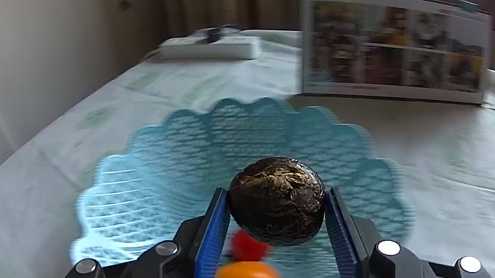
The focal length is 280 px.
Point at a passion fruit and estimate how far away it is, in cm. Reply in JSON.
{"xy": [277, 201], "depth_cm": 10.6}
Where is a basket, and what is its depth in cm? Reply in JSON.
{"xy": [169, 156], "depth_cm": 23.1}
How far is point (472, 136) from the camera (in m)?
0.29
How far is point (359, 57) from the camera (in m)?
0.35
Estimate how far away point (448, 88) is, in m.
0.34
